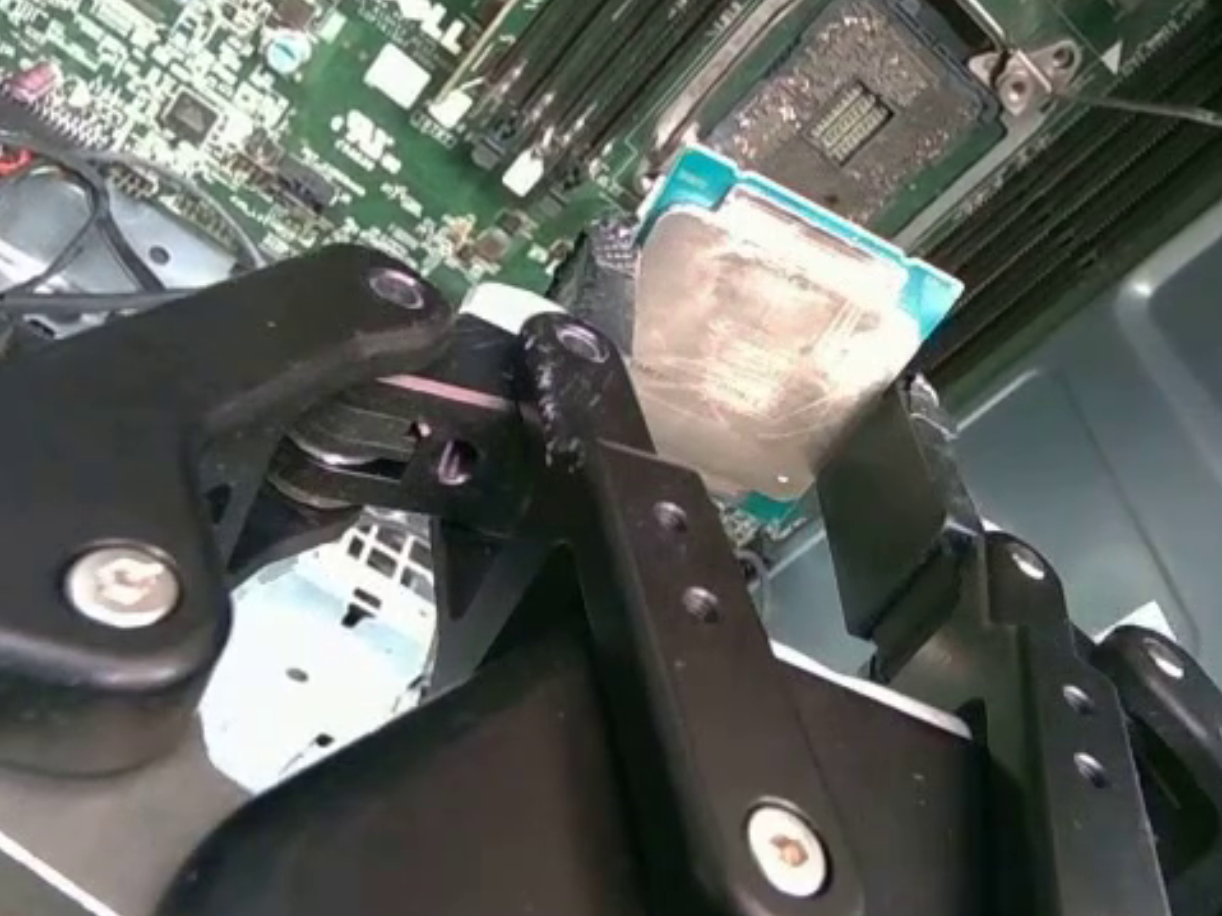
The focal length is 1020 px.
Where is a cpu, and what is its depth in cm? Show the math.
Pixel: (764, 332)
Endpoints: (638, 250), (864, 403)
Size in pixels = √((864 - 638)² + (403 - 250)²) = 273 px
Physical size ≈ 4.0 cm
Depth = focal length · physical size / size in pixels = 1020 · 4.0 / 273 = 14.9 cm
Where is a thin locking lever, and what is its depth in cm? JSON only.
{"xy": [1197, 113], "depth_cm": 25.5}
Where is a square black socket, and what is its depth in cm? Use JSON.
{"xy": [853, 77], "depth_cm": 25.3}
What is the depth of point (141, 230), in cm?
29.6
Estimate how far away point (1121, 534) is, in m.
0.239
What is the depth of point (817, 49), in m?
0.250
